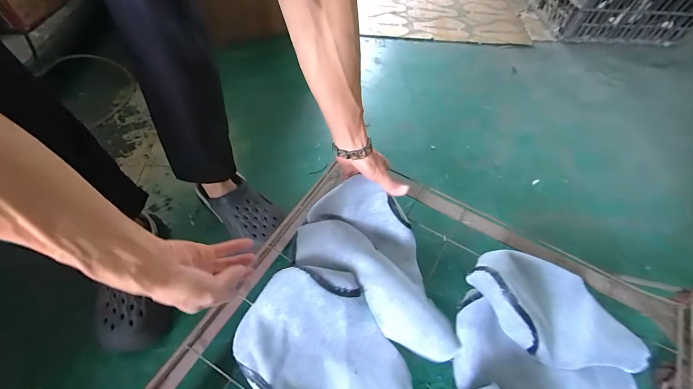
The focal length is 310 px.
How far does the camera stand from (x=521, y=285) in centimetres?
56.1

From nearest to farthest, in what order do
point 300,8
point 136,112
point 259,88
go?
point 300,8 → point 136,112 → point 259,88

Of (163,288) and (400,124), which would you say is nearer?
(163,288)

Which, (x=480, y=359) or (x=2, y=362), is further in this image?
(x=2, y=362)

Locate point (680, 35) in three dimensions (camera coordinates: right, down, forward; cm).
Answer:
(154.4, -73.7, 143.5)

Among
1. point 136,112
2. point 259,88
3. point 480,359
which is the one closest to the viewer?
point 480,359

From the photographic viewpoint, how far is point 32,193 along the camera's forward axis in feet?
0.748

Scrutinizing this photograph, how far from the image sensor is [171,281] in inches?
12.54

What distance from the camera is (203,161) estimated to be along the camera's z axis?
58.2cm

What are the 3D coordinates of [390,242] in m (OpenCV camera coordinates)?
(0.085, 0.092, 0.589)

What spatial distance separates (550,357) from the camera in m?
0.508

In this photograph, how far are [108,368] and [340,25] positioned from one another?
0.702 m

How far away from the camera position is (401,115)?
3.534 ft

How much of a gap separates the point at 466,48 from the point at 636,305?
3.768 ft

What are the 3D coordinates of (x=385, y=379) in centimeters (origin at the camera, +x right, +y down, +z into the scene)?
(6.2, 29.1, 48.4)

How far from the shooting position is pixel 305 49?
34.8 centimetres

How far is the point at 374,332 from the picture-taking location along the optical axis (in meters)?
0.517

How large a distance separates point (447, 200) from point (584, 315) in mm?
315

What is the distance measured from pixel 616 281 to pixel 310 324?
59.9cm

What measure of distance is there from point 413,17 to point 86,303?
1.559m

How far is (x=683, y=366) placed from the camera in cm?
53.5

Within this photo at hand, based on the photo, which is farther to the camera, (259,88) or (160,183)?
(259,88)

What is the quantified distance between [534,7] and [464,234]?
4.951 ft
